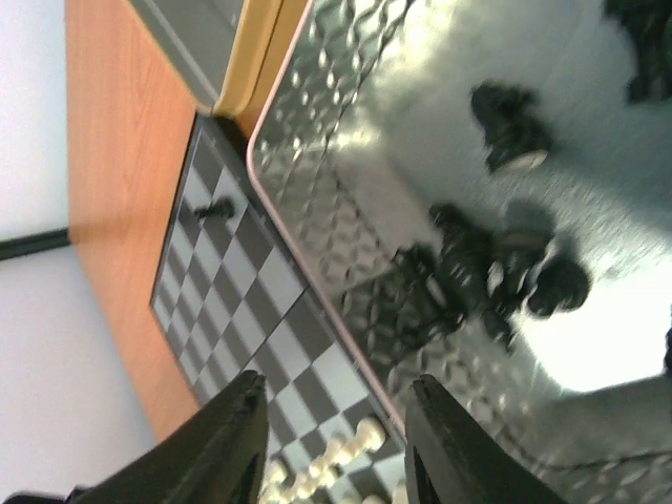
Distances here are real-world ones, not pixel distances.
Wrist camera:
Please compute the straight-line distance between point (x=187, y=105) and point (x=161, y=117).
Somewhere around 0.054 meters.
At what distance from the camera does point (x=187, y=105) appear?
Approximately 0.302 meters.
Tell me how far into the scene point (x=523, y=399) sits, measured from the camera.
0.159 meters or so.
What distance separates point (x=460, y=207) from the camera?
Depth: 0.158 meters.
